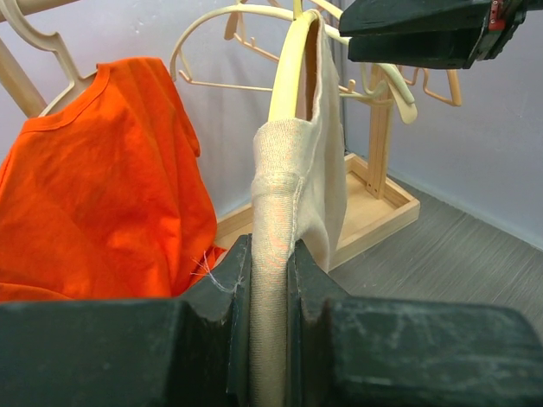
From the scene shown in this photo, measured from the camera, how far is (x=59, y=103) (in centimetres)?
36.0

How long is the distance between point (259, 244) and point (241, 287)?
0.081ft

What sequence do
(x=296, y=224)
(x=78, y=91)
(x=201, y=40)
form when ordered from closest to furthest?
(x=296, y=224) → (x=78, y=91) → (x=201, y=40)

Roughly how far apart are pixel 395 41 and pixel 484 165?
58.1cm

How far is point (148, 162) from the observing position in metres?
0.467

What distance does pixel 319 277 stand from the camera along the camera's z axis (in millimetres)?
97

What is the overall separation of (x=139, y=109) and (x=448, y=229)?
639 mm

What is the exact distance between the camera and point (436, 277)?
0.640 m

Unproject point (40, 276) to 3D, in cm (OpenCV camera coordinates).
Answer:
(-21.1, 6.7, 30.6)

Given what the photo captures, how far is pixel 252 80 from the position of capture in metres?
0.765

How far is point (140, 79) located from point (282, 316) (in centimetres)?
48.7

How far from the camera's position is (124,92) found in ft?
1.453

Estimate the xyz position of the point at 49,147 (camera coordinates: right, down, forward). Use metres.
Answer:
(-0.217, -0.055, 0.329)

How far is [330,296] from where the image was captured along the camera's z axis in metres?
0.083

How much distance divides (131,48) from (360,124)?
601mm

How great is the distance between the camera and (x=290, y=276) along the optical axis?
9.9cm

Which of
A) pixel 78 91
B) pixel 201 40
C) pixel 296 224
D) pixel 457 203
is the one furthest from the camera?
pixel 457 203

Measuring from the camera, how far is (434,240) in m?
0.702

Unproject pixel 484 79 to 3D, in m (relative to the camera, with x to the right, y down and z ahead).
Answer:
(0.390, -0.228, 0.613)

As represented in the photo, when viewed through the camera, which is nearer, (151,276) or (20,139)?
(20,139)

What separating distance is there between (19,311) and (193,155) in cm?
61.9

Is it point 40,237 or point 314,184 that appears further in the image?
point 40,237

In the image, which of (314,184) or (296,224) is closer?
(296,224)
